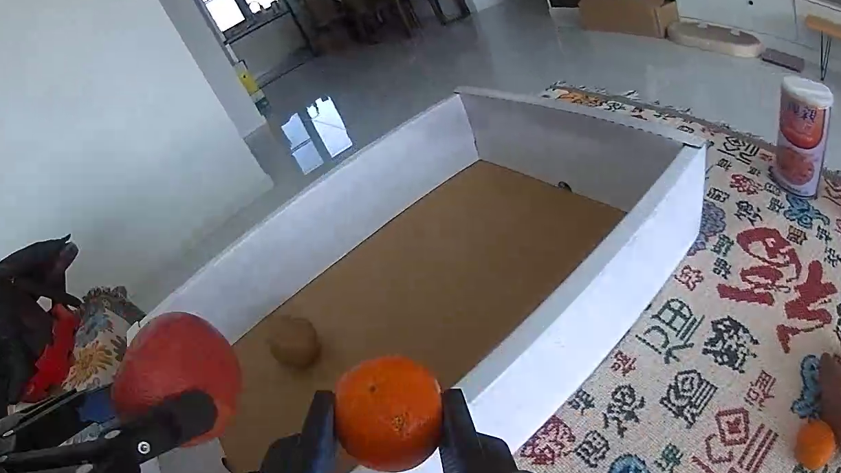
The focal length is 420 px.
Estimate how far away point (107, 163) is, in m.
1.55
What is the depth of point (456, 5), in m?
3.46
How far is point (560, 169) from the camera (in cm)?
40.6
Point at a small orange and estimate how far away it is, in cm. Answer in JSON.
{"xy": [388, 421], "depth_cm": 10.7}
